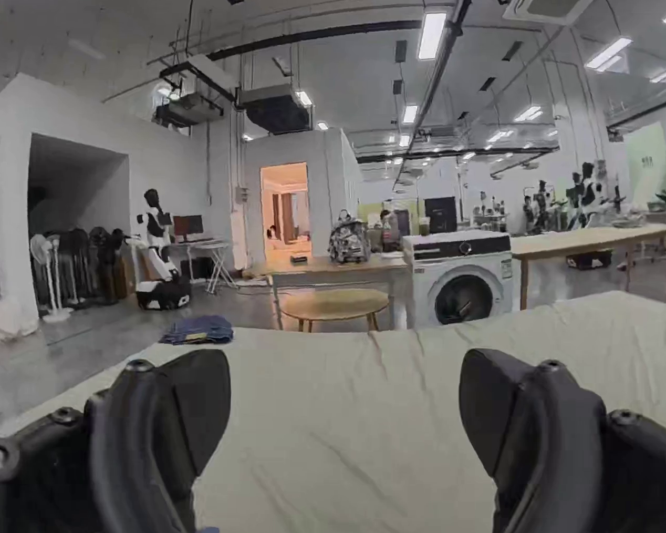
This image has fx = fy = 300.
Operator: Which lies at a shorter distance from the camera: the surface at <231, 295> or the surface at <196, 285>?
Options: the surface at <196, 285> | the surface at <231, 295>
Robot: the surface at <231, 295>
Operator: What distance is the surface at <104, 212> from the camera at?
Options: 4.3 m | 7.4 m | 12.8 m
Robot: 4.3 m
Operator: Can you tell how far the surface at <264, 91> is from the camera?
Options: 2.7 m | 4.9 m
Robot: 4.9 m
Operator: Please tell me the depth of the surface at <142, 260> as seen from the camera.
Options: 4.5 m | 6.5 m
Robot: 4.5 m
